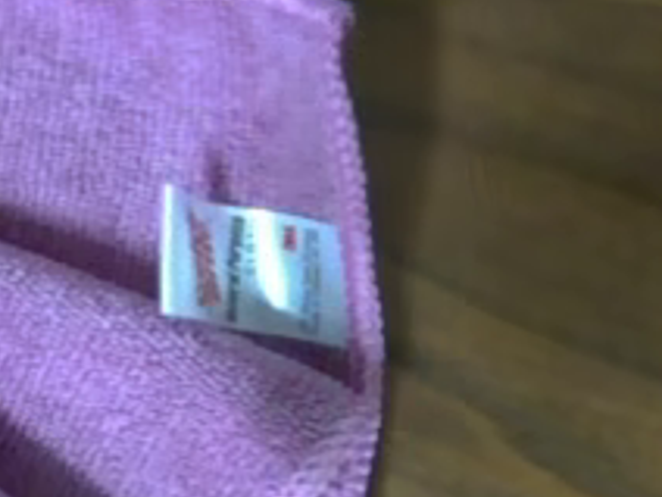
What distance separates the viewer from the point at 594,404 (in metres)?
0.177

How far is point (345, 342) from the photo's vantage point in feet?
0.570

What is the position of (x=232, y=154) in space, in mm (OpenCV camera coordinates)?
(-17, -16, 175)

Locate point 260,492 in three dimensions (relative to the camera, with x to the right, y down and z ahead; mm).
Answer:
(-11, 39, 164)

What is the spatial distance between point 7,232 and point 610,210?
0.322ft

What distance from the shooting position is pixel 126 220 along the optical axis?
0.568 ft

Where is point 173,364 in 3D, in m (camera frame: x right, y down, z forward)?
(-0.025, 0.019, 0.165)

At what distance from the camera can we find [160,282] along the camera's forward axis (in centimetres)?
17.3

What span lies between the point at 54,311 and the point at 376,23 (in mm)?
70

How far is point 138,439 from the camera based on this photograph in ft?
0.538

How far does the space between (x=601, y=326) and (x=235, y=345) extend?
58 millimetres

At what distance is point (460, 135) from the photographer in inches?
6.97

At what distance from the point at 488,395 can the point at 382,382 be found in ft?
0.056

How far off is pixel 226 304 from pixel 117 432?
2.8 centimetres

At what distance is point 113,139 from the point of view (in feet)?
0.570

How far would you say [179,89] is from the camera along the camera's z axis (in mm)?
175

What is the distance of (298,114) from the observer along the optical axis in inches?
6.86

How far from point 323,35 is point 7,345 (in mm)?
72
